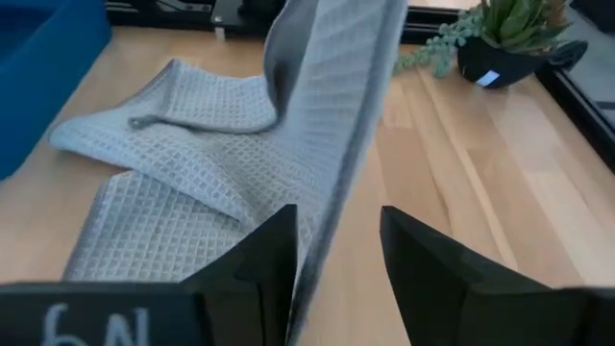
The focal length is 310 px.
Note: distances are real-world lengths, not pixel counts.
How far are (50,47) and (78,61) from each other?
40 mm

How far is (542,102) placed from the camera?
37.8 cm

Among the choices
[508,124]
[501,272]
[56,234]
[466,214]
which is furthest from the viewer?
[508,124]

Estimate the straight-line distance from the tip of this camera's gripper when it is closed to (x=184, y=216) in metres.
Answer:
0.16

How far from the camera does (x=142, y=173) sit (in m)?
0.24

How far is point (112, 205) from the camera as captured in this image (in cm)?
22.4

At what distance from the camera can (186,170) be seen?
23.8 cm

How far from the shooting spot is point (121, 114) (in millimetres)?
276

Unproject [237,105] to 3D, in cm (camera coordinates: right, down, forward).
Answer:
(-6.8, -6.4, 30.3)

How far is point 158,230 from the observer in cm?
22.4

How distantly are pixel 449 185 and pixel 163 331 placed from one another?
11.32 inches

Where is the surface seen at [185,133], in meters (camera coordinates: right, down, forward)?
(-0.105, -0.033, 0.268)

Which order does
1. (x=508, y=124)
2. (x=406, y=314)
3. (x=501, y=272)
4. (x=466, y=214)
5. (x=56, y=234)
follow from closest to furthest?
(x=501, y=272)
(x=406, y=314)
(x=56, y=234)
(x=466, y=214)
(x=508, y=124)

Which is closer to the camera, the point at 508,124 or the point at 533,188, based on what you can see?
the point at 533,188

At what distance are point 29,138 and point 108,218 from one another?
0.12 meters

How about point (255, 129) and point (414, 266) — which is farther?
point (255, 129)

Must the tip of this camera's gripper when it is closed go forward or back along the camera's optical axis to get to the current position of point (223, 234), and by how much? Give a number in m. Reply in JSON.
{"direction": "forward", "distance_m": 0.118}

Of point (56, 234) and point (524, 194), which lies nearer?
point (56, 234)

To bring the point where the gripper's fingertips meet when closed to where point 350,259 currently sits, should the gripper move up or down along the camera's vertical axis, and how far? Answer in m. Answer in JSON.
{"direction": "down", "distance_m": 0.047}

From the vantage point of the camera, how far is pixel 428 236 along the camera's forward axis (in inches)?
3.13

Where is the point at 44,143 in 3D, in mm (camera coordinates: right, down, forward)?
(-232, -25, 272)

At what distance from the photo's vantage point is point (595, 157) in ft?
1.06

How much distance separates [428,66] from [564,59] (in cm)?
17.6

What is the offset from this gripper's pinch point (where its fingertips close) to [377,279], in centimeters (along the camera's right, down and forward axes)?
(3.9, 5.9, 11.6)

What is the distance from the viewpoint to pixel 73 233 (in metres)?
0.23

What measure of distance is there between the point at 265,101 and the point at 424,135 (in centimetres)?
16.5

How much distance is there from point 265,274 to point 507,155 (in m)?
0.33
